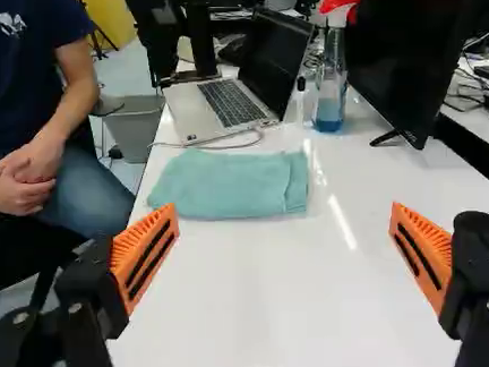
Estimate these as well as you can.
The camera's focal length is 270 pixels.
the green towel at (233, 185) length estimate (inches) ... 9.5
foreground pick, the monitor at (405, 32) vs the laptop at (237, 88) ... monitor
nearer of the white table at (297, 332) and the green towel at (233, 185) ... white table
